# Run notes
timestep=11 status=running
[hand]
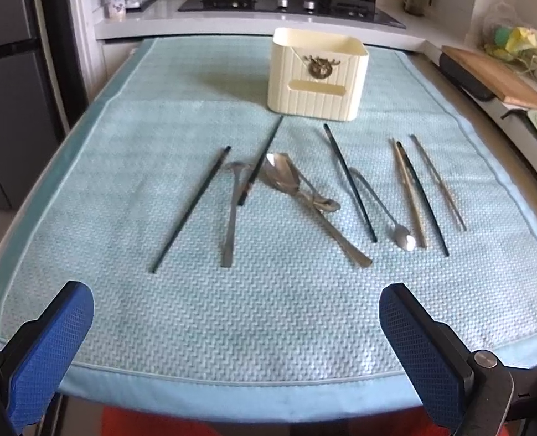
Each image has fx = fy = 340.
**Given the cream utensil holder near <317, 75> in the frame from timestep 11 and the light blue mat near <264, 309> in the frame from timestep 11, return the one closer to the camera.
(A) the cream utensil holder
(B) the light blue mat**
(B)

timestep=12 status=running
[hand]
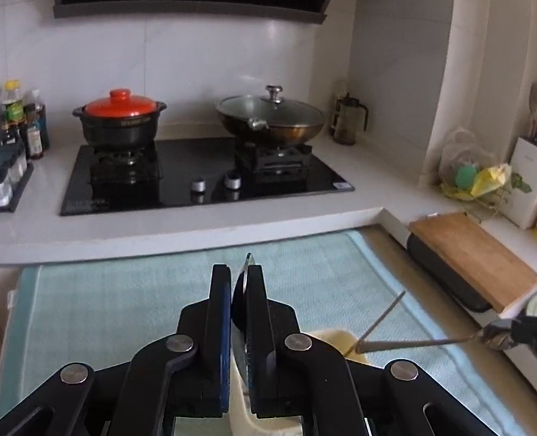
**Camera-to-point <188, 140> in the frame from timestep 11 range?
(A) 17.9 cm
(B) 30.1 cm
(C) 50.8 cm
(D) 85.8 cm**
(C)

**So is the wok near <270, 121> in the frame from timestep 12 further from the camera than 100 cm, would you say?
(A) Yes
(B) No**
(B)

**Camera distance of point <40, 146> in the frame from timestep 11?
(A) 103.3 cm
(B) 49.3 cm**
(A)

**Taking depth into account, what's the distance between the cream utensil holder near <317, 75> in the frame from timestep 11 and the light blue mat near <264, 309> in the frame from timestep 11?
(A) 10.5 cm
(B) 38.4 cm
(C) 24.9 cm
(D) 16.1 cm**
(B)

